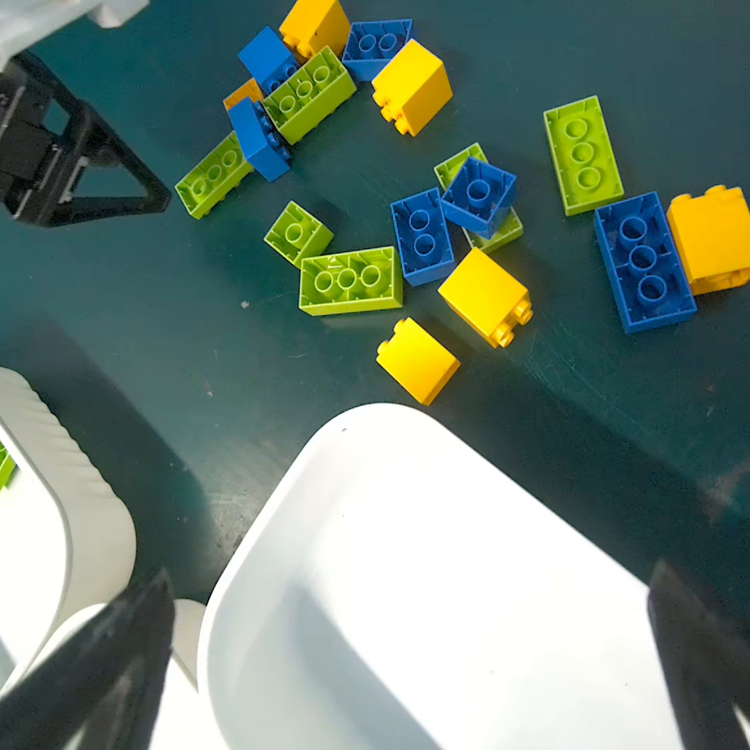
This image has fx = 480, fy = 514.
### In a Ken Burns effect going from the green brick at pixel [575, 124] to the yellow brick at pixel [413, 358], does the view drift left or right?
left

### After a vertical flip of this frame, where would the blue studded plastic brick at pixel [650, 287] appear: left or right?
right

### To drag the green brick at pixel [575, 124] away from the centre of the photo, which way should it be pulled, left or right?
right

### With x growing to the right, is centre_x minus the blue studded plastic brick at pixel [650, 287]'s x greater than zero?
no

